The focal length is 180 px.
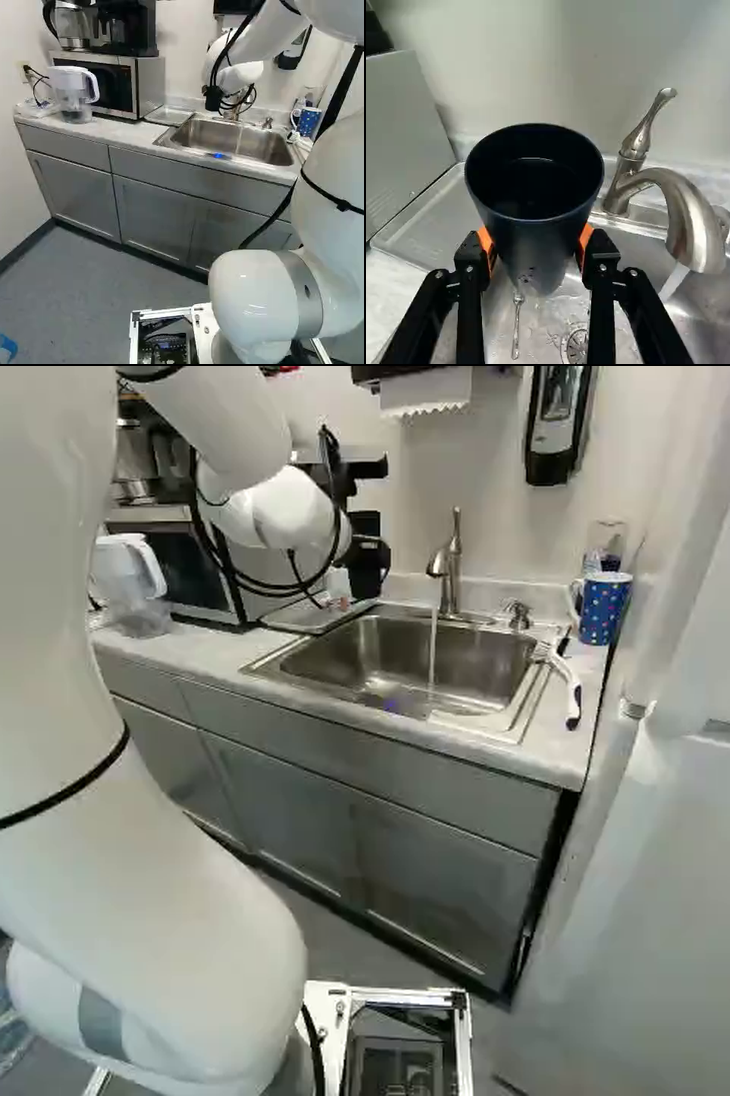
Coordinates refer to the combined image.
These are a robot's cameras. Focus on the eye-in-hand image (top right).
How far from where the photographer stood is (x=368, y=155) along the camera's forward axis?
1.056 ft

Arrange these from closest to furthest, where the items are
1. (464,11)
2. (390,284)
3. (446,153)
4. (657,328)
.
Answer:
(657,328), (390,284), (464,11), (446,153)

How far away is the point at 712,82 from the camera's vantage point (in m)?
0.35

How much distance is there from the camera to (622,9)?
321mm

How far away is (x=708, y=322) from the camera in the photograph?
0.41m

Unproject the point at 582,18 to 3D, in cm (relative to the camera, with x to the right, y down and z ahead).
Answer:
(6.1, -29.3, 33.8)

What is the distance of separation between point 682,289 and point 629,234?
204 millimetres

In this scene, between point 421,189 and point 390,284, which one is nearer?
point 390,284

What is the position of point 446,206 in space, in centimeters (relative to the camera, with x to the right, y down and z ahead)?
(-27.0, 6.6, 46.0)

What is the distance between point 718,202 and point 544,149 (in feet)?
1.73

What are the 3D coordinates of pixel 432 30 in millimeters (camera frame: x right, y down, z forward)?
(-257, -336, 390)

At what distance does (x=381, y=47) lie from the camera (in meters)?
0.34

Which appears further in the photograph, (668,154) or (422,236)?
(668,154)

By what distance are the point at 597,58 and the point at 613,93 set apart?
0.244 ft

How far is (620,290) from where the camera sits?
0.12 metres

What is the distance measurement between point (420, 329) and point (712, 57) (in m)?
0.52

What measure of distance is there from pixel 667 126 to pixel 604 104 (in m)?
0.14

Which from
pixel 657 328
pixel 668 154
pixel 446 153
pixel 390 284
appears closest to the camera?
pixel 657 328

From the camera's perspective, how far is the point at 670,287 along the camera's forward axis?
0.723 feet

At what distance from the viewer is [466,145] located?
1.815 feet

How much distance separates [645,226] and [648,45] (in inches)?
13.94

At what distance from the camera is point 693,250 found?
181mm

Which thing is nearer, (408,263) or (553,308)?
(408,263)
